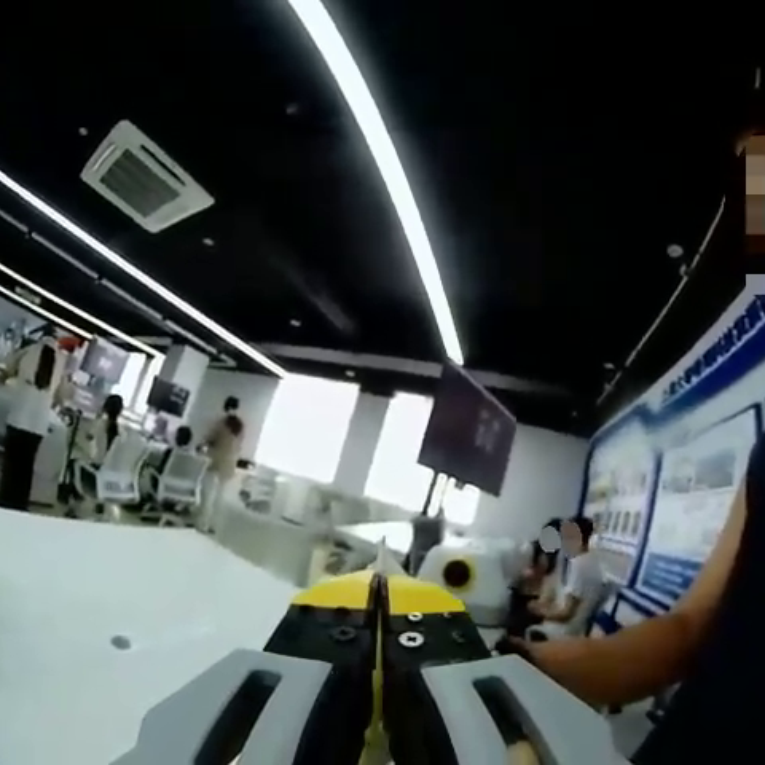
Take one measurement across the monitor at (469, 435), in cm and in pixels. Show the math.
Real span ≈ 34.3 cm
Endpoints: (457, 479), (483, 387)
Apparent span = √((483 − 457)² + (479 − 387)²) = 96 px
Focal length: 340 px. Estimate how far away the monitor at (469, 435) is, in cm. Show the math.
Distance from the camera = focal length × real span ÷ apparent span = 340 × 34.3 ÷ 96 = 121.5 cm
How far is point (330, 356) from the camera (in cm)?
475.6
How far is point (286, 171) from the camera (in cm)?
166.7
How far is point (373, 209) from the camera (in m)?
1.982
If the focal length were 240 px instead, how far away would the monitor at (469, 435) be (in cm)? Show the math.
Distance from the camera = focal length × real span ÷ apparent span = 240 × 34.3 ÷ 96 = 85.8 cm
